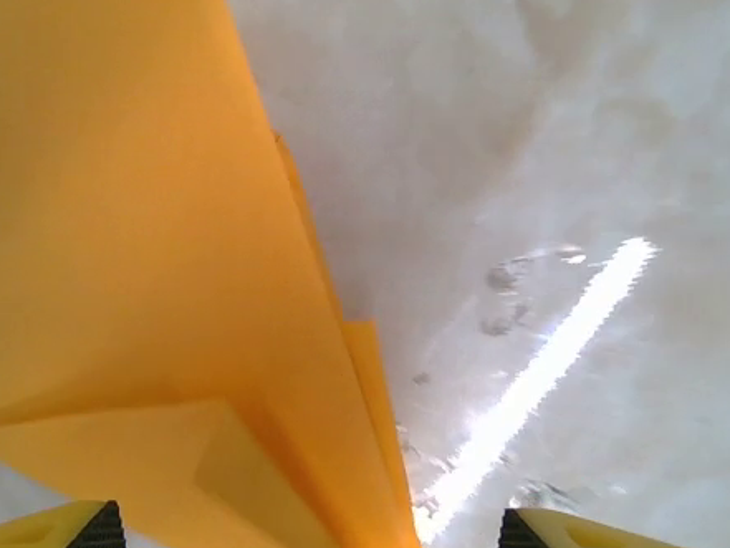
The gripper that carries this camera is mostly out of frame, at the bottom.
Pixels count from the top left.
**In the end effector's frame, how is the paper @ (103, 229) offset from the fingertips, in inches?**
Move the gripper 1.7 inches left, 1.0 inches up and 2.3 inches forward.

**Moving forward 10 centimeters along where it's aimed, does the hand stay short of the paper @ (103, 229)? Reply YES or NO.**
NO

